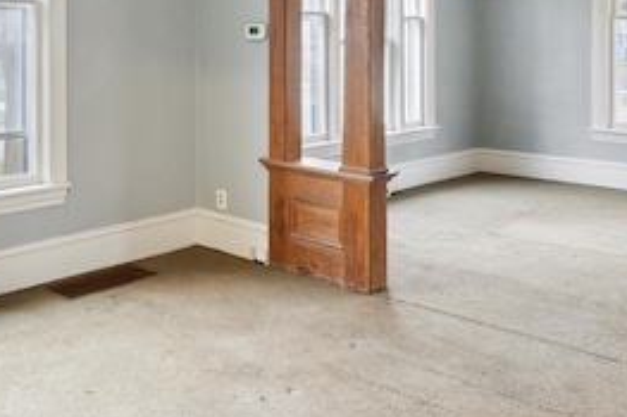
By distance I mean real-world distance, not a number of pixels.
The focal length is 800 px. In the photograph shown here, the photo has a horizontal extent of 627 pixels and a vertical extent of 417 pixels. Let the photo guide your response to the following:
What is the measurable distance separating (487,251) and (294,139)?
62.1 inches

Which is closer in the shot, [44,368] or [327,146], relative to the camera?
[44,368]

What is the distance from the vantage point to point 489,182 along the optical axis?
320 inches

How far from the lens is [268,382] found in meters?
3.33

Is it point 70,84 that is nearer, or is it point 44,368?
point 44,368

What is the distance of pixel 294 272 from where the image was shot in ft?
15.8

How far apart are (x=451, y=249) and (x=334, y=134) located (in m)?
1.42

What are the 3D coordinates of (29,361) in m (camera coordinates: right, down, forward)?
(-1.20, 0.65, 3.32)

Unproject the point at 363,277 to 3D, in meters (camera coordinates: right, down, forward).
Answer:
(0.25, 0.36, 4.55)

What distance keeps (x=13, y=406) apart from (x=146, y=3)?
8.77 ft

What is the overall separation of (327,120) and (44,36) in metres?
2.82

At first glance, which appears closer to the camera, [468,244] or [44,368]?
[44,368]

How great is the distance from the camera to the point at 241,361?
3.51 m

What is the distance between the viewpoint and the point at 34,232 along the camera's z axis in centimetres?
428

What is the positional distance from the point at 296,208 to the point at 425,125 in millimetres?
3370

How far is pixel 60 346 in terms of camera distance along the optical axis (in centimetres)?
350

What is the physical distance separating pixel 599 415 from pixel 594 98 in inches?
207

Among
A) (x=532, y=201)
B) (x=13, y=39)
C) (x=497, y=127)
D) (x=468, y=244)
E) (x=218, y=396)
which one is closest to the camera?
(x=218, y=396)

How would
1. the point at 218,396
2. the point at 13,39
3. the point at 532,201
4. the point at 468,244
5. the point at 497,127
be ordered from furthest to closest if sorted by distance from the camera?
the point at 497,127 > the point at 532,201 > the point at 468,244 > the point at 13,39 > the point at 218,396

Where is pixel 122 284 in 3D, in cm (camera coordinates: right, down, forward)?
(-106, 42, 440)

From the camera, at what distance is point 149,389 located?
317 cm

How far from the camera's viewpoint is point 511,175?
854 centimetres

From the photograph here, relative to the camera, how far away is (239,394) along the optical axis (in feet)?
10.5
